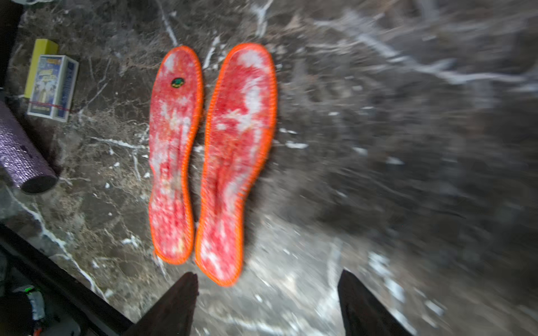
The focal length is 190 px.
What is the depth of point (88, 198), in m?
0.265
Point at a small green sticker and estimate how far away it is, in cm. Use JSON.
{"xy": [178, 82], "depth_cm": 22.0}
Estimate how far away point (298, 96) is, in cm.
18.9
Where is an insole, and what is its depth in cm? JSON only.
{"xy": [241, 113], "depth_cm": 19.7}
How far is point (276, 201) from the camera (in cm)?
18.9
